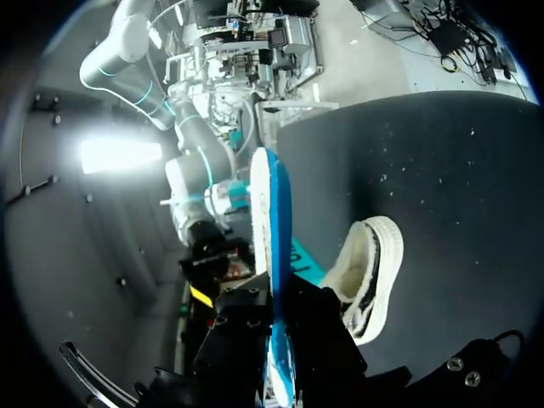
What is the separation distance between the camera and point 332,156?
0.332 m

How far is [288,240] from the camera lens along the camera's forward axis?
8.9 centimetres

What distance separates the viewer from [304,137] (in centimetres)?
44.0

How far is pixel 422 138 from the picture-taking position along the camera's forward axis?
13.5 cm

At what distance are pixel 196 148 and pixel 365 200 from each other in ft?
1.248

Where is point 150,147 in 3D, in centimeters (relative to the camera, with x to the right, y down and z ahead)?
(-225.3, -109.0, 245.7)

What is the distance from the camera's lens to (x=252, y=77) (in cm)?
249.9

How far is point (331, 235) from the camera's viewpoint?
40.2cm

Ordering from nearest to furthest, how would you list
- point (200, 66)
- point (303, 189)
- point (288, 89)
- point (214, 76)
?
point (303, 189), point (200, 66), point (288, 89), point (214, 76)

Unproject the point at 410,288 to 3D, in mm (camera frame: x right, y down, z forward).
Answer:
(181, 109, 178)

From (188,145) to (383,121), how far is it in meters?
0.433

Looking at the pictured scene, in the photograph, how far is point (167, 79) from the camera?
1.177 m

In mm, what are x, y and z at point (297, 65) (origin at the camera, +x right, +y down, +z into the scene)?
(230, -1608, 1538)

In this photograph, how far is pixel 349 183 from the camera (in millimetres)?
295

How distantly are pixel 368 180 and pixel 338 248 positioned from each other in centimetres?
18.3

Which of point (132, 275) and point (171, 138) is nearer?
point (132, 275)

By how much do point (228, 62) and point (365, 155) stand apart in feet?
12.654

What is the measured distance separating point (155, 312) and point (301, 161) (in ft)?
11.310

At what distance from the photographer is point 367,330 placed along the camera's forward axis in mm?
227

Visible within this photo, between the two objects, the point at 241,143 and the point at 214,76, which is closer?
the point at 241,143

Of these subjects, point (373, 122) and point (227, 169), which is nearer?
point (373, 122)

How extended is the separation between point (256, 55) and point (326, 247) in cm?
385.1

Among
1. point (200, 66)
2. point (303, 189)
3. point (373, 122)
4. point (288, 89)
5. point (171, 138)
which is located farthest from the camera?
point (171, 138)
